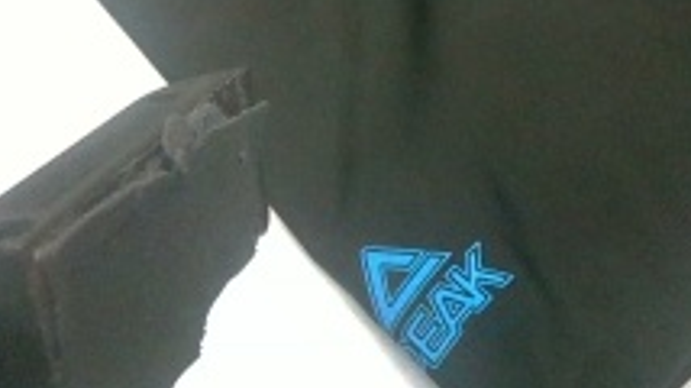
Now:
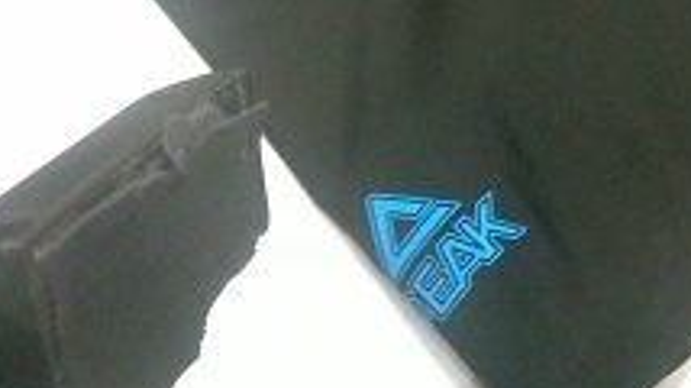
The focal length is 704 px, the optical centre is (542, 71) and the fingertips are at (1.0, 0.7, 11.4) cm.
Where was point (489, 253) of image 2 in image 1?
[478, 301]
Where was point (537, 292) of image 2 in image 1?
[526, 337]
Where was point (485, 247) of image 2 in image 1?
[475, 295]
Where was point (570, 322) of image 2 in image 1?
[559, 364]
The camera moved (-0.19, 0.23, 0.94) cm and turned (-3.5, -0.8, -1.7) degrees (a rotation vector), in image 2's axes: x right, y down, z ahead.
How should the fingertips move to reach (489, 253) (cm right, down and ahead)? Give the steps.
Same point in image 1: (478, 301)
Lens distortion: small
Corrected for the turn = (478, 301) rotated by (3.5, 0.8, 1.7) degrees = (483, 252)
Shift in x = 483 - 489 = -6 px, too small to triangulate
Depth by eye ≈ 14.9 cm
Right of the camera = (x - centre x) × depth / focal length = (489 - 542) × 14.9 / 704 = -1.1 cm
Down from the camera = (y - centre y) × depth / focal length = (253 - 71) × 14.9 / 704 = 3.9 cm
Offset = (right, down, depth) - fingertips = (-1.1, 3.9, 14.9) - (1.0, 0.7, 11.4) = (-2.1, 3.2, 3.5) cm
Between the fingers? no
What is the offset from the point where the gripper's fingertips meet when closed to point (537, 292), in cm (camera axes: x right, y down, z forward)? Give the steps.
Same point in image 1: (526, 337)
Lens distortion: small
Corrected for the turn = (526, 337) rotated by (3.5, 0.8, 1.7) degrees = (529, 288)
Shift in x = 529 - 537 = -8 px, too small to triangulate
Depth by eye ≈ 14.6 cm
Right of the camera = (x - centre x) × depth / focal length = (537 - 542) × 14.6 / 704 = -0.1 cm
Down from the camera = (y - centre y) × depth / focal length = (292 - 71) × 14.6 / 704 = 4.6 cm
Offset = (right, down, depth) - fingertips = (-0.1, 4.6, 14.6) - (1.0, 0.7, 11.4) = (-1.1, 3.9, 3.2) cm
Between the fingers? no
